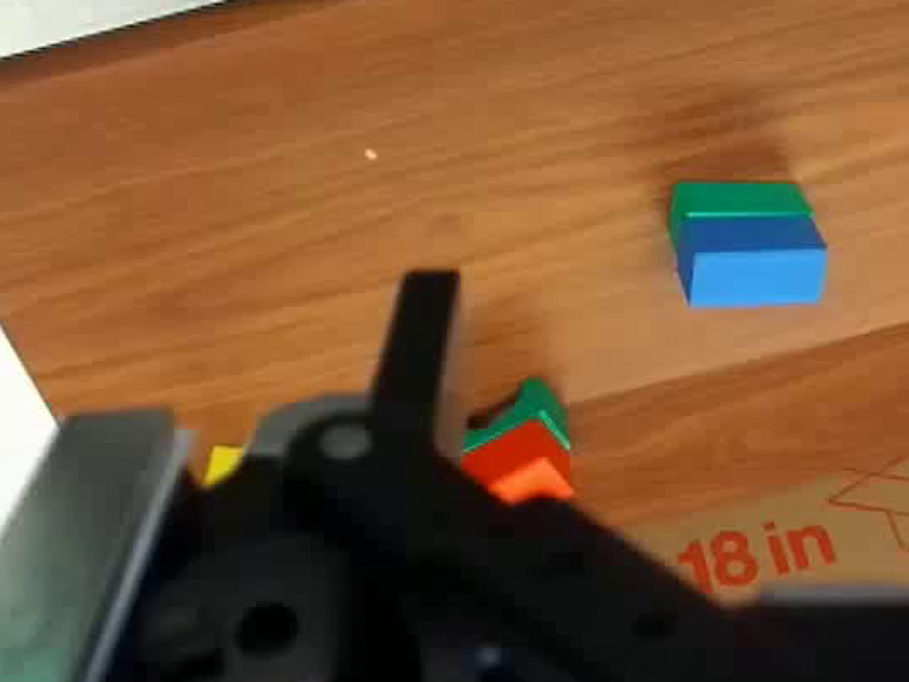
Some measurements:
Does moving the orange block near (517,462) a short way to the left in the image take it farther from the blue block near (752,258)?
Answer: yes
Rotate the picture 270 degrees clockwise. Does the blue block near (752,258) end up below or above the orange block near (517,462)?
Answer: above
